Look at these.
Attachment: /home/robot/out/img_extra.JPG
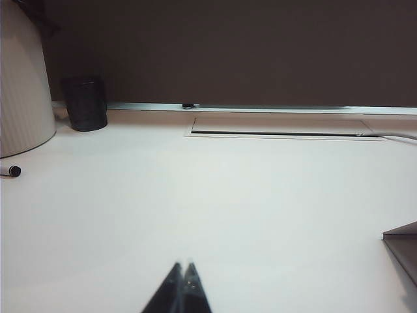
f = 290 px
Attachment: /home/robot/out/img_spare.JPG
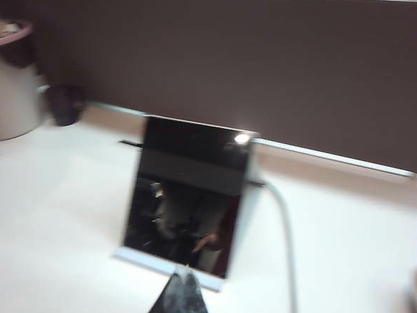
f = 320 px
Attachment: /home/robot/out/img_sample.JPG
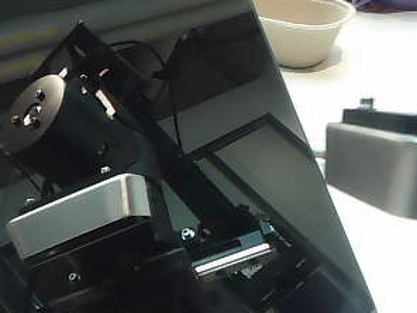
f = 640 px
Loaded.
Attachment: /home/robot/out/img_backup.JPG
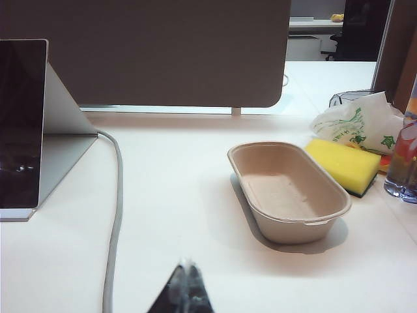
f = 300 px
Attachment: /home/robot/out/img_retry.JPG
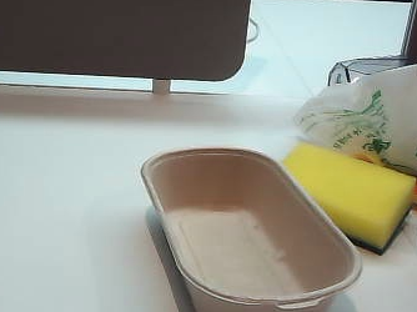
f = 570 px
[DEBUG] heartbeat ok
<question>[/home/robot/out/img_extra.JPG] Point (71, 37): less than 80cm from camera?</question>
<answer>yes</answer>
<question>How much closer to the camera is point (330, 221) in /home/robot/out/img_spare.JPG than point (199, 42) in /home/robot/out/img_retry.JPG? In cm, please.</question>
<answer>9.1cm</answer>
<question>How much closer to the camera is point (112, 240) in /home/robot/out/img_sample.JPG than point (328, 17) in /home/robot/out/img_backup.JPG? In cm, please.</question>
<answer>334.8cm</answer>
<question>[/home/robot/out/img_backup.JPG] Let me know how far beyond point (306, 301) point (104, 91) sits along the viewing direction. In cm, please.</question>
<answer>approximately 42.0cm</answer>
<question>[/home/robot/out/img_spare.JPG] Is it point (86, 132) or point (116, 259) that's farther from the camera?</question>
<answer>point (86, 132)</answer>
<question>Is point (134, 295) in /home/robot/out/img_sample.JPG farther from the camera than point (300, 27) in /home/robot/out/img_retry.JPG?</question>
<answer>no</answer>
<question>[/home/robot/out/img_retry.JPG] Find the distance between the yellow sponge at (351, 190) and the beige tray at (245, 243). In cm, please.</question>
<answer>approximately 9.3cm</answer>
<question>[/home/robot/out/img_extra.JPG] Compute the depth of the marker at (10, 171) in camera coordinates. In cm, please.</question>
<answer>approximately 43.6cm</answer>
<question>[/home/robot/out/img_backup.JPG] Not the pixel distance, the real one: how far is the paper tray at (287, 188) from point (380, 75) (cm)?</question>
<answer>approximately 39.0cm</answer>
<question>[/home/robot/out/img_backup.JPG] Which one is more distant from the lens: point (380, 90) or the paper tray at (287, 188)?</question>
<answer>point (380, 90)</answer>
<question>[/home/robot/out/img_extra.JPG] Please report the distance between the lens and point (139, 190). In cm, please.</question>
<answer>approximately 41.2cm</answer>
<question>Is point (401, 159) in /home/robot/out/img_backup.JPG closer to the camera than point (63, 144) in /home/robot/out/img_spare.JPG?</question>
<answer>yes</answer>
